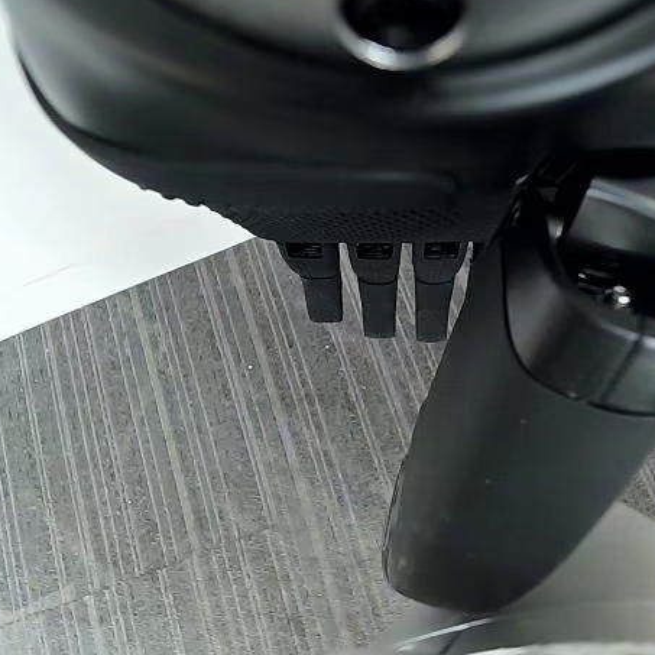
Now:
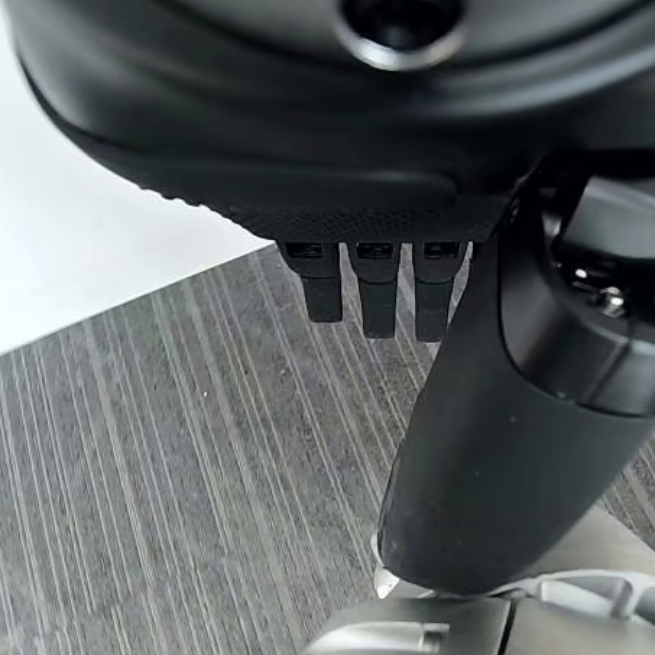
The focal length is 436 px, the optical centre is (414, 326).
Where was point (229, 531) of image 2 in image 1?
[273, 504]
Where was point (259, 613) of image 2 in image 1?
[300, 586]
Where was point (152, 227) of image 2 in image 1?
hidden
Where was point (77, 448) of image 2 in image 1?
[125, 416]
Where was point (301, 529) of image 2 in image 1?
[343, 507]
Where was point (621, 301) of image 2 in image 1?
on the gripper
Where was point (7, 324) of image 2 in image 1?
[57, 290]
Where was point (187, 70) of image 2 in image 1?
on the gripper
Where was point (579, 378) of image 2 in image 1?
on the gripper
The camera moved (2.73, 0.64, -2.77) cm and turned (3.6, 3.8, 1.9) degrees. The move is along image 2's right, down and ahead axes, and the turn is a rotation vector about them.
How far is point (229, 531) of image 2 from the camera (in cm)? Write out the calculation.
Same point in image 1: (273, 504)
Lens distortion: small
Corrected for the turn = (273, 504) rotated by (-3.6, -3.8, -1.9) degrees = (242, 547)
Parallax in y = 547 - 531 = 16 px
Pixels from centre = 547 - 326 = 221 px
Depth = (focal length × move down - pixels from centre × move ahead) / parallax = (436 × 0.64 - 221 × (-2.77)) / 16 = (279.04 - (-612.17)) / 16 = 891.21 / 16 = 55.7 cm
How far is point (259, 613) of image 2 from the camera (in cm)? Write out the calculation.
Same point in image 1: (300, 586)
Lens distortion: small
Corrected for the turn = (300, 586) rotated by (-3.6, -3.8, -1.9) degrees = (273, 635)
Parallax in y = 635 - 613 = 22 px
Pixels from centre = 635 - 326 = 309 px
Depth = (focal length × move down - pixels from centre × move ahead) / parallax = (436 × 0.64 - 309 × (-2.77)) / 22 = (279.04 - (-855.93)) / 22 = 1134.97 / 22 = 51.6 cm
